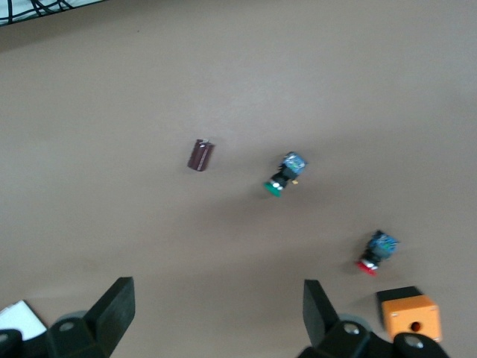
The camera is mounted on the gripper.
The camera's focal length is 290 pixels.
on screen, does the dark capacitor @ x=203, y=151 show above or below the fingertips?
above
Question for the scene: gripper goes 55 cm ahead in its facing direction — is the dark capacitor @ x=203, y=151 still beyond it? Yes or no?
no
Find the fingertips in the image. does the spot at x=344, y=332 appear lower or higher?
lower
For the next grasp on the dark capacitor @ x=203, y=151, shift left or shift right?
left
